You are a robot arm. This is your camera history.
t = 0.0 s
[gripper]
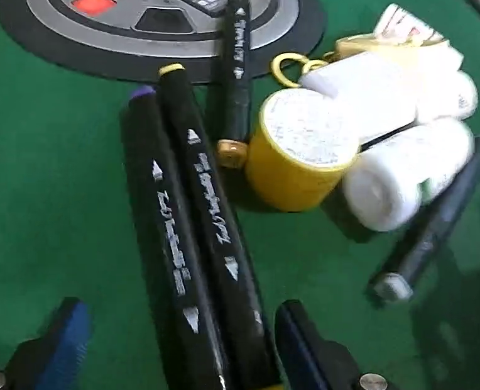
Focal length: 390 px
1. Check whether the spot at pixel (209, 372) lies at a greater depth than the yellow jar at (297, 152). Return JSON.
{"answer": false}
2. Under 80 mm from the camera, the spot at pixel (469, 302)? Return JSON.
{"answer": false}
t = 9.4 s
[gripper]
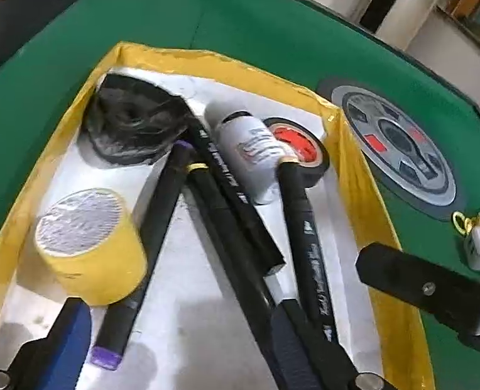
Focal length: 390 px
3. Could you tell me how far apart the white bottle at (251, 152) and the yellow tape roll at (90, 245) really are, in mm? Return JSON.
{"answer_mm": 127}
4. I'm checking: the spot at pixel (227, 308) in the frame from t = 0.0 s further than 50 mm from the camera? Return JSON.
{"answer": true}
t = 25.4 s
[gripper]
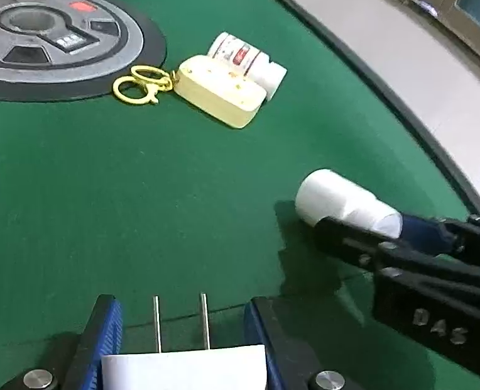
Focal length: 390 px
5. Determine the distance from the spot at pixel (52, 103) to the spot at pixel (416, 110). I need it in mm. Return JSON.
{"answer_mm": 1134}
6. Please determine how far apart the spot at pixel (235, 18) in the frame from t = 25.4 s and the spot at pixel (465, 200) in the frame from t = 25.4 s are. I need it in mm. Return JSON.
{"answer_mm": 346}
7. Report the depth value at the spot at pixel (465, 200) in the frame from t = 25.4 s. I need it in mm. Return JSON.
{"answer_mm": 377}
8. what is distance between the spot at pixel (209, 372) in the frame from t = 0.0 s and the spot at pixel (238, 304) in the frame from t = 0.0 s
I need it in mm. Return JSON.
{"answer_mm": 23}
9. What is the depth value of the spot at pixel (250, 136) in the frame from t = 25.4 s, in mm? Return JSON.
{"answer_mm": 274}
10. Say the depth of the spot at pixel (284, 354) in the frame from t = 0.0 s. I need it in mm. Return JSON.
{"answer_mm": 103}
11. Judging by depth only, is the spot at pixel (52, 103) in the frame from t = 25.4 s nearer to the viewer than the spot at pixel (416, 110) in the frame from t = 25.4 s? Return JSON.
{"answer": true}
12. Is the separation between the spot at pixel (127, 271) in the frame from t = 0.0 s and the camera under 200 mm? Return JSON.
{"answer": true}
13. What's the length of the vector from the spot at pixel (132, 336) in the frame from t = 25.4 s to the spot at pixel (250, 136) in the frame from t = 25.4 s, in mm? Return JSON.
{"answer_mm": 172}
